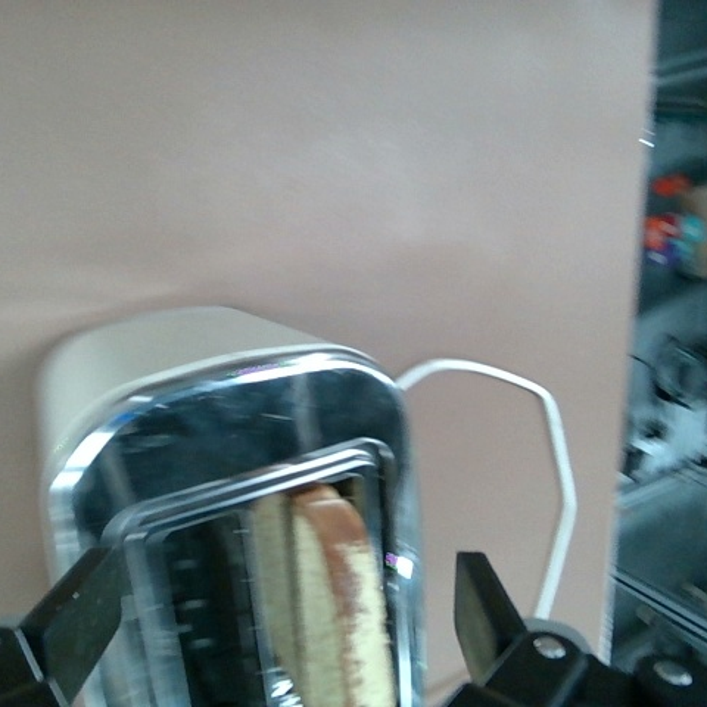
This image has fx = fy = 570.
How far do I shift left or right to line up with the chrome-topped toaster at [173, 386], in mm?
Left by 46 mm.
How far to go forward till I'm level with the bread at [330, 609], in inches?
1.9 in.
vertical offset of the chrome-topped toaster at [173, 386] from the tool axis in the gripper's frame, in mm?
Up by 43 mm.
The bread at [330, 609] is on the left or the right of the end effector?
Right.
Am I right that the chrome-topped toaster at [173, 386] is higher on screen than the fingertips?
Yes.
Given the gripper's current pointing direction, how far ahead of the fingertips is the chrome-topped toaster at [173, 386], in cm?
4.8 cm.
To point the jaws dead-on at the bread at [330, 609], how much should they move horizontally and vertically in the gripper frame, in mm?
Right by 11 mm; down by 43 mm.
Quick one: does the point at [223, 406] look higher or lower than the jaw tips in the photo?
Higher.
